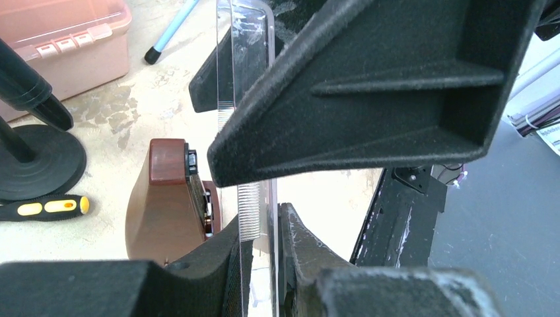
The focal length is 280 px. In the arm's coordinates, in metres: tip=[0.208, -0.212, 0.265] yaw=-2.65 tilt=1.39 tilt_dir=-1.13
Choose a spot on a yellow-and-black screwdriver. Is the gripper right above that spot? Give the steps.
Yellow-and-black screwdriver: pixel (55, 207)
Where the gripper would land: (269, 209)
Offset right in the image ≈ -0.197 m
Offset up in the image ≈ 0.064 m
Image right, in the arm's axes = (cos(yaw), sin(yaw)) = (cos(-2.65), sin(-2.65)) = (-0.882, -0.472)
Image up, in the arm's axes = (-sin(yaw), cos(yaw)) = (0.472, -0.882)
Move = offset right * image right + offset up * image up = -0.197 * (-0.882, -0.472) + 0.064 * (0.472, -0.882) = (0.204, 0.037) m
Target = tip + move = (0.208, -0.212) + (0.204, 0.037) = (0.412, -0.175) m
Length of the move = sqrt(0.204^2 + 0.037^2) = 0.207 m
Lined up (within 0.02 m)? 0.207 >= 0.02, so no
